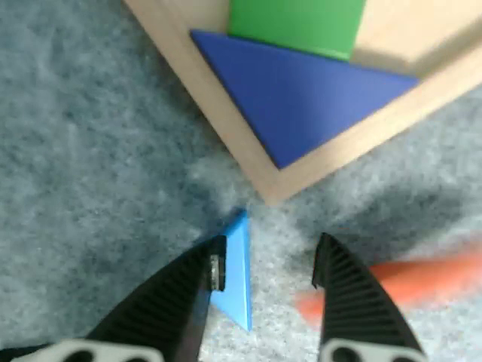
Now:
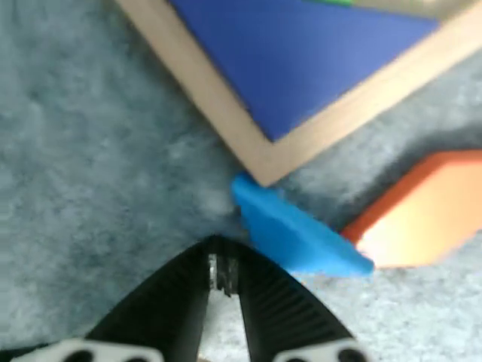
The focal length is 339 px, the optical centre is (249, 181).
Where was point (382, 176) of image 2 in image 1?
[370, 201]
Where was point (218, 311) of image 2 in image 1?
[216, 317]
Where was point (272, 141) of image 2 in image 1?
[279, 168]
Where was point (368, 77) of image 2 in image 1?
[363, 119]
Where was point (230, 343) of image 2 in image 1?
[227, 347]
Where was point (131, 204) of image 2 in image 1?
[146, 216]
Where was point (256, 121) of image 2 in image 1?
[266, 149]
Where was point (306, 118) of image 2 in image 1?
[309, 149]
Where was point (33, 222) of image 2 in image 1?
[52, 229]
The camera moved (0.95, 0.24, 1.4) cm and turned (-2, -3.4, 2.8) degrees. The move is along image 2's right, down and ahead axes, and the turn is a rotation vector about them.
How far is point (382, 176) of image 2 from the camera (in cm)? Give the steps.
Match in image 1: (370, 201)
Lens distortion: small
Corrected for the turn = (370, 201) rotated by (2, 3.4, -2.8) degrees = (394, 183)
Parallax in x = 394 - 382 = 12 px
Pixels from centre = 394 - 249 = 145 px
Depth = (focal length * move right - pixels from centre * move ahead) / parallax = (339 * 0.95 - 145 * 1.4) / 12 = (322.05 - 203) / 12 = 119.05 / 12 = 9.9 cm
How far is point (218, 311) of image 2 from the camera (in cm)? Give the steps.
Match in image 1: (216, 317)
Lens distortion: small
Corrected for the turn = (216, 317) rotated by (2, 3.4, -2.8) degrees = (243, 304)
Parallax in x = 243 - 218 = 25 px
Pixels from centre = 243 - 249 = -6 px
Depth = (focal length * move right - pixels from centre * move ahead) / parallax = (339 * 0.95 - (-6) * 1.4) / 25 = (322.05 - (-8.4)) / 25 = 330.45 / 25 = 13.2 cm
